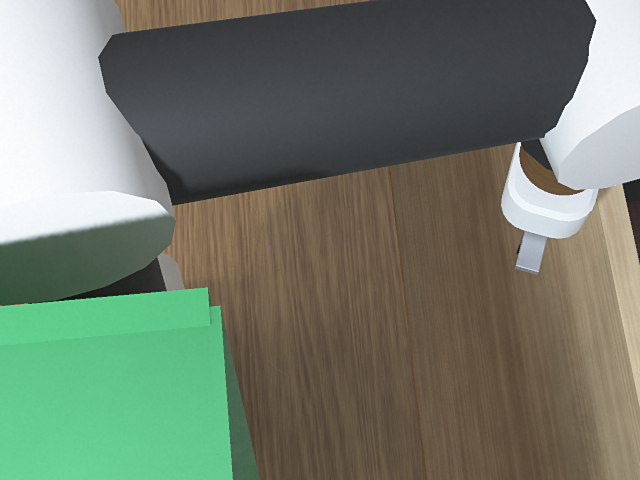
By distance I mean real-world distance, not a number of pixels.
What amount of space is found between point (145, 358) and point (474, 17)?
0.691 ft

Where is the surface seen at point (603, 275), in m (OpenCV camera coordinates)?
(0.197, 0.025, 0.672)

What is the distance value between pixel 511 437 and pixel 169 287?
468 millimetres

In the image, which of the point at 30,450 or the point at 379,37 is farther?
the point at 379,37

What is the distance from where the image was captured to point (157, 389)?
11.43 inches

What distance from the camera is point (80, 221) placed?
13.82 inches

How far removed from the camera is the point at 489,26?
409 millimetres

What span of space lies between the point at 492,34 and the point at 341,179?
44.4cm

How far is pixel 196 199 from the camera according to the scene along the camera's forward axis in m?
0.403

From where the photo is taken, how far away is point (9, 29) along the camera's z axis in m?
0.351

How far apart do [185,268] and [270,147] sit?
0.440m

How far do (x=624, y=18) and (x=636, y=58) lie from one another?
0.020 m

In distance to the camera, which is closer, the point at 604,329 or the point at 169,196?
the point at 169,196

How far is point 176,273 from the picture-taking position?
0.669m

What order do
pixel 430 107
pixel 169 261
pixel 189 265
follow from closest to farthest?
pixel 430 107, pixel 169 261, pixel 189 265

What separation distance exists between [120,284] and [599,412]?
392 mm

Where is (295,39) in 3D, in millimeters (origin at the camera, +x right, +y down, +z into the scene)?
(-10, -80, 387)

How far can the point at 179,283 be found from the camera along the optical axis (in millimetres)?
668

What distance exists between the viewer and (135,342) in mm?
296

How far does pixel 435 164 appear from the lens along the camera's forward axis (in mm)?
1313

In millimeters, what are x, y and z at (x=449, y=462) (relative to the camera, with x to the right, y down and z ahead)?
(181, 311, 1350)

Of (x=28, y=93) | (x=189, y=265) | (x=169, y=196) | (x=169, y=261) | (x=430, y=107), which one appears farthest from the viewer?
(x=189, y=265)

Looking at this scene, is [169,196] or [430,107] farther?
[430,107]
